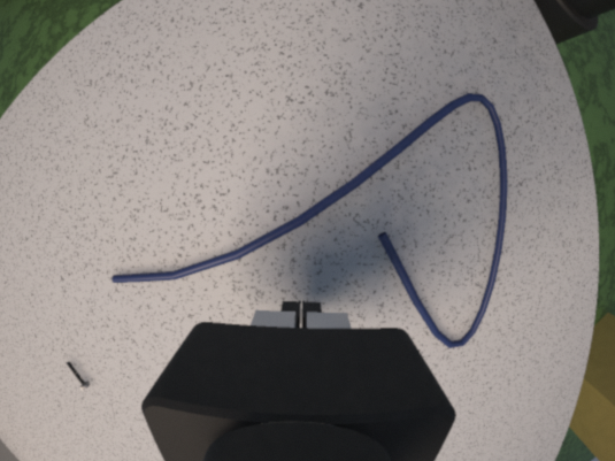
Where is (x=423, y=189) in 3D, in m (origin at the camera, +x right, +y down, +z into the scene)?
(0.071, -0.026, 0.164)

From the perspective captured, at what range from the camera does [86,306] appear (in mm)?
177

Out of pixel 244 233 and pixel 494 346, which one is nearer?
pixel 244 233

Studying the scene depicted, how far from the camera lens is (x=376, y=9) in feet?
0.46

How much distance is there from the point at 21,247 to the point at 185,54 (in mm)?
223

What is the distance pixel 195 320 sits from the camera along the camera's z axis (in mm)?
179

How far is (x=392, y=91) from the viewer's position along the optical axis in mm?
153

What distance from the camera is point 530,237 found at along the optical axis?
17.2 cm

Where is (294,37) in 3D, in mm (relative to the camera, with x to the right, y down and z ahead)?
(-8, -117, 145)

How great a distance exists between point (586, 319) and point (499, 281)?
0.17 meters

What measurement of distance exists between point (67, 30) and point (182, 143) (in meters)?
1.27

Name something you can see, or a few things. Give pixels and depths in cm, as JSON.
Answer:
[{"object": "bolt", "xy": [84, 383], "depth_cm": 18.6}]

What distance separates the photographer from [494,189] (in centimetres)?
16.5

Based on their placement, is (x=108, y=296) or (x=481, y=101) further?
(x=108, y=296)

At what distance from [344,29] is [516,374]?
32.0cm

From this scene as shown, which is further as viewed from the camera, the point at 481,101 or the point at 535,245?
the point at 535,245

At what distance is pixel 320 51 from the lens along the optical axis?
14.8cm

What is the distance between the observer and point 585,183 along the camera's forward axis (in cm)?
16.4
